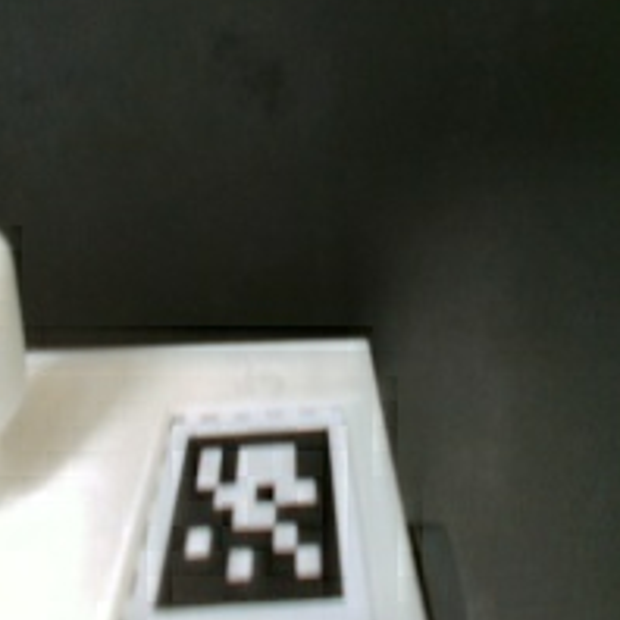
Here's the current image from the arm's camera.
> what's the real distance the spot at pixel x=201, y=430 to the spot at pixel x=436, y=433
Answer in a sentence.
The direct distance between the spot at pixel x=201, y=430 and the spot at pixel x=436, y=433 works out to 2.2 in.
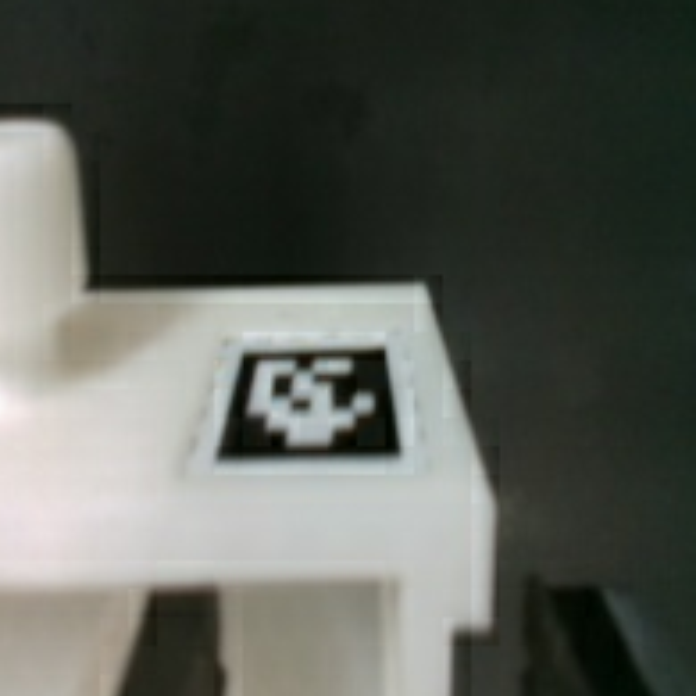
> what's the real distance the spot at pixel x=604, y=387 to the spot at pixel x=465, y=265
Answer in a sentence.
The direct distance between the spot at pixel x=604, y=387 and the spot at pixel x=465, y=265 works out to 1.7 in.
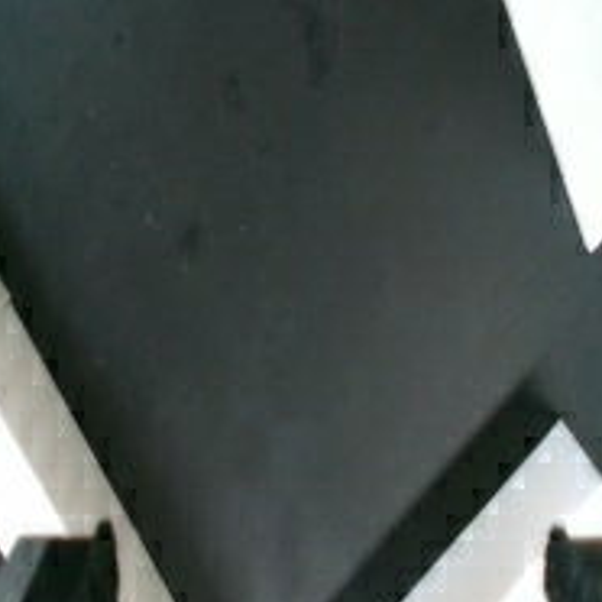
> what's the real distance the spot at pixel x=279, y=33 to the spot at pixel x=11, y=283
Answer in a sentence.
The direct distance between the spot at pixel x=279, y=33 and the spot at pixel x=11, y=283 works out to 4.3 in.
